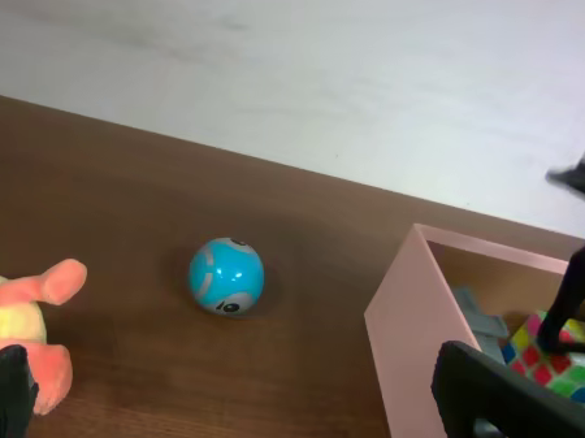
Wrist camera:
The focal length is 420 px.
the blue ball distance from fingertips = 217 millimetres
